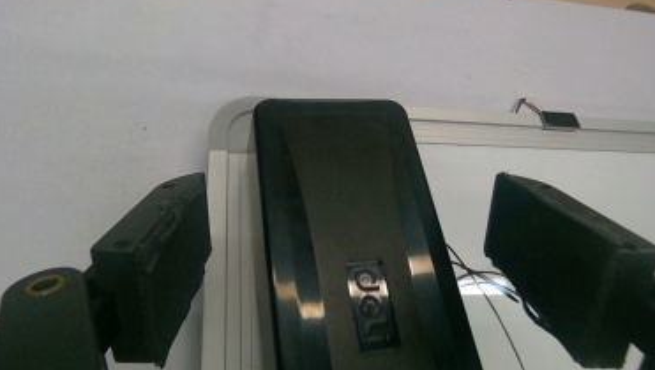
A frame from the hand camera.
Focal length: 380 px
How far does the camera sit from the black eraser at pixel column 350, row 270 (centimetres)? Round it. I'd estimate 10cm.
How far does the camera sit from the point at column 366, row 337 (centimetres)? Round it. The camera is 9cm from the point at column 366, row 337.
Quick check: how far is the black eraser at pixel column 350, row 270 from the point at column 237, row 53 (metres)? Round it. They're about 0.12m apart.
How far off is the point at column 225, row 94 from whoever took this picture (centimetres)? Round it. Its depth is about 16cm.
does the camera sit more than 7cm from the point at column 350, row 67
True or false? True.
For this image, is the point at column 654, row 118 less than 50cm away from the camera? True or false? True.
